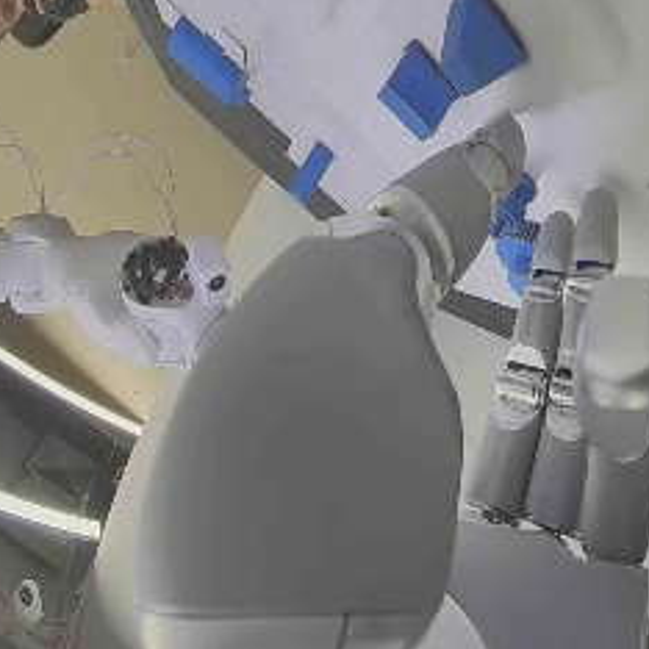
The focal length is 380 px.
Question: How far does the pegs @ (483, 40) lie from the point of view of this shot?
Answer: The range from the camera to the pegs @ (483, 40) is 7.4 centimetres.

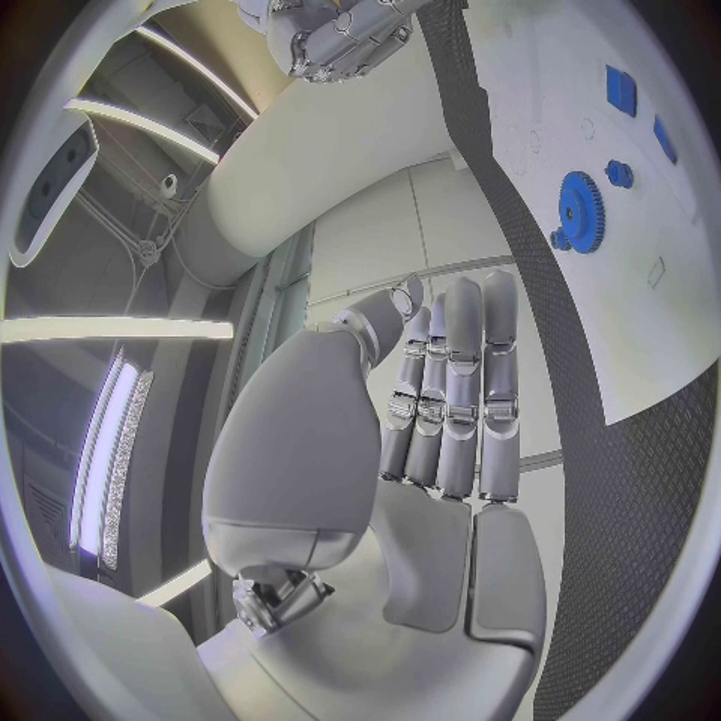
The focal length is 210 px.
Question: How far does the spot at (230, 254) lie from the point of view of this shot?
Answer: The range from the camera to the spot at (230, 254) is 141.7 centimetres.

